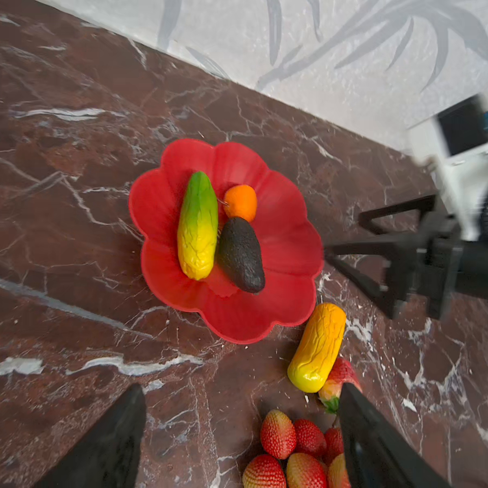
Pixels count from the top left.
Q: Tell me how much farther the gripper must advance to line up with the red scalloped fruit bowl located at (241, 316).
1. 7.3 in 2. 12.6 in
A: 1
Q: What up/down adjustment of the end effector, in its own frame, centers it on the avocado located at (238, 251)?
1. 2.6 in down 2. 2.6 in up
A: 1
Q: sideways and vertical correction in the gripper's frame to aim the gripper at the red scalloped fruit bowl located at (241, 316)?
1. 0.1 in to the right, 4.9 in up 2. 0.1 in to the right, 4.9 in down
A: 2
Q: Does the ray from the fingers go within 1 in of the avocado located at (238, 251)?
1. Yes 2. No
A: 2
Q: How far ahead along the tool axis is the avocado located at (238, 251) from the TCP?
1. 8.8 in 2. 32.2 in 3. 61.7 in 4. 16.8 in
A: 1
